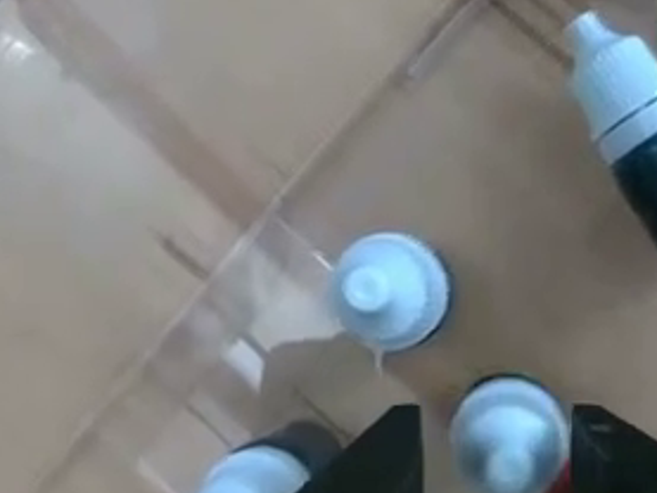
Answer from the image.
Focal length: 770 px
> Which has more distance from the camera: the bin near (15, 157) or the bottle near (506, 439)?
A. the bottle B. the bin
B.
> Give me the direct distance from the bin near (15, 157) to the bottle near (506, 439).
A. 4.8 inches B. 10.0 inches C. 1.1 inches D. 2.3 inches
A.
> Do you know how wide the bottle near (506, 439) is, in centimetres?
1.7 centimetres.
